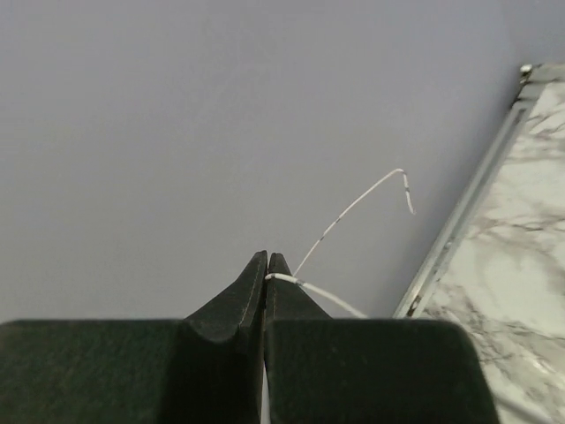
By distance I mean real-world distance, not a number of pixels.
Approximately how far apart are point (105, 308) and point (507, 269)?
1.415ft

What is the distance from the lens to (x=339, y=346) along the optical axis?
0.032 meters

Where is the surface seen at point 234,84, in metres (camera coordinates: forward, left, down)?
(0.279, 0.041, -0.107)

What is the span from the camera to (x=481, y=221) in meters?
0.455

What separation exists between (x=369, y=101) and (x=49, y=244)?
12.52 inches

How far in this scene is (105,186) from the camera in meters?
0.246

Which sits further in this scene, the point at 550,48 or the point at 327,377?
the point at 550,48

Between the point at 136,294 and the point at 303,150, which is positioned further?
the point at 303,150

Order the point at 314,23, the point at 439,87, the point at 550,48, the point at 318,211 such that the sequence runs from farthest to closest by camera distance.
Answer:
the point at 550,48, the point at 439,87, the point at 318,211, the point at 314,23

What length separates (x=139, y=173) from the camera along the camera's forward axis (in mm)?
257

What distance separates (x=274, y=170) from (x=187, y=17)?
0.141 m

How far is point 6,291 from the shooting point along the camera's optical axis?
229 millimetres

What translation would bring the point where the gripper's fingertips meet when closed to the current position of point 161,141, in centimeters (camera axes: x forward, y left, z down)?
(11.0, 8.7, -7.5)

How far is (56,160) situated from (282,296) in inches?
8.12

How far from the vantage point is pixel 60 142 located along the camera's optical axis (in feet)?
0.732

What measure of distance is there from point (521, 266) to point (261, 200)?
0.318 meters

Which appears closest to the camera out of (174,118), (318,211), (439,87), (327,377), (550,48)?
(327,377)

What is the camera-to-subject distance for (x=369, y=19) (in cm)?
33.7

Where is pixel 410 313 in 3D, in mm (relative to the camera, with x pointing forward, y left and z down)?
(474, -172, 133)

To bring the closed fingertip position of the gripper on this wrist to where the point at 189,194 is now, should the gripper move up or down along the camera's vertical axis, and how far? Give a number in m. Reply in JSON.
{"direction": "up", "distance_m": 0.037}

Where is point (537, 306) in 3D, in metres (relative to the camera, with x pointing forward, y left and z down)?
(0.376, -0.277, 0.099)

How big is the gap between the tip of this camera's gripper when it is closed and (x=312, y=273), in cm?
25.1

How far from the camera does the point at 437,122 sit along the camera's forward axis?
448mm

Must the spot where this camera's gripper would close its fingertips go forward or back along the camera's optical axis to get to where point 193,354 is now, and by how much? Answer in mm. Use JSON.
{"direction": "back", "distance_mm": 109}

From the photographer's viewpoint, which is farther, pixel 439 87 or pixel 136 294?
pixel 439 87

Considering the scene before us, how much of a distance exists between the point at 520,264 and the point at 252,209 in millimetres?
325

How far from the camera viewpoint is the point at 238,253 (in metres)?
0.328
